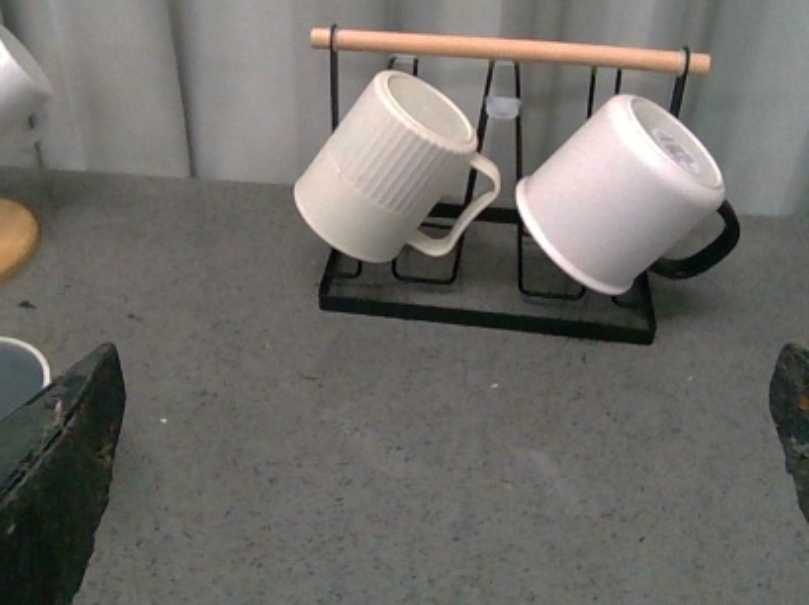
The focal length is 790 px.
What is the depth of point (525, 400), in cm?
47.1
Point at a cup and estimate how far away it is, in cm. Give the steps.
Position in the image: (402, 143)
Endpoints: (344, 253), (458, 107)
Apparent span = sqrt((458 - 344)^2 + (253 - 107)^2) = 185 px
Physical span: about 11.6 cm
Depth = focal length * physical span / apparent span = 790 * 11.6 / 185 = 49.5 cm
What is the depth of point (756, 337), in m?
0.518
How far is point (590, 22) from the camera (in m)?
0.626
